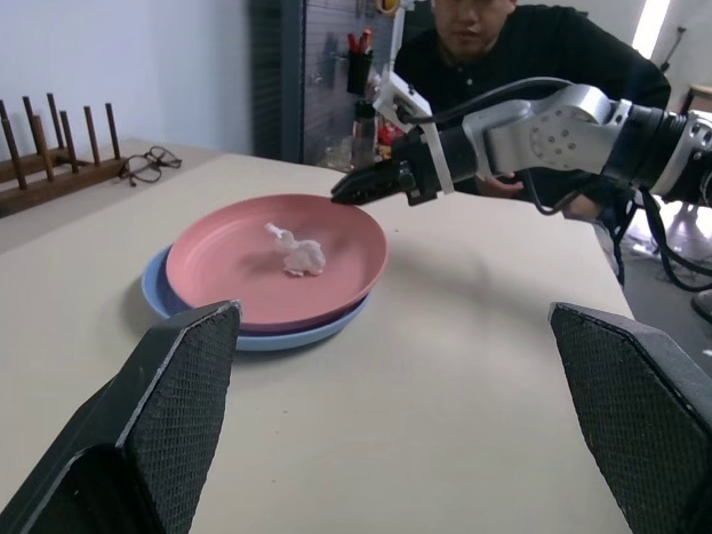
1. please estimate depth for the spot at (369, 234)
No need to be exact.
42 centimeters
2. what depth is the spot at (560, 20) at
No need to be exact.
86 centimeters
3. Of the spot at (464, 293) and the spot at (426, 393), which lies nearer to the camera?
The spot at (426, 393)
4. Next: the spot at (10, 144) or the spot at (398, 117), which is closer to the camera?
The spot at (398, 117)
5. Guess how far the spot at (213, 339) is from the lens. No need to be exact.
9 centimeters
6. Determine the distance from the spot at (464, 293) to the spot at (560, 20). No need to be exact.
73 centimeters
